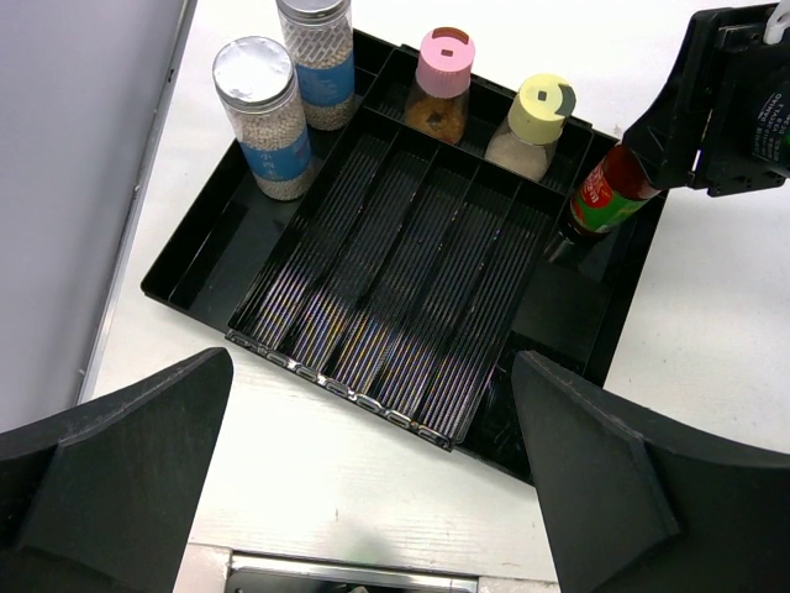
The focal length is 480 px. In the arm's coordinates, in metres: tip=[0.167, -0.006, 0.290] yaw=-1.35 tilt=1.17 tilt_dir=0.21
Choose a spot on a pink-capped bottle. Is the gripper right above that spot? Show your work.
Pink-capped bottle: pixel (443, 87)
Spot straight below the gripper: (374, 413)
Error right in the image ≈ 0.054 m
Error up in the image ≈ 0.267 m
Image right, in the arm's axes = (cos(yaw), sin(yaw)) = (cos(-1.35), sin(-1.35)) = (0.219, -0.976)
Image up, in the arm's axes = (-sin(yaw), cos(yaw)) = (0.976, 0.219)
Move = error right × image right + error up × image up = 0.054 × (0.219, -0.976) + 0.267 × (0.976, 0.219) = (0.272, 0.006) m
New position = tip + move = (0.167, -0.006) + (0.272, 0.006) = (0.439, 0.000) m
Distance to move = √(0.272² + 0.006²) = 0.272 m
Lined up (within 0.02 m)? 0.272 ≥ 0.02, so no
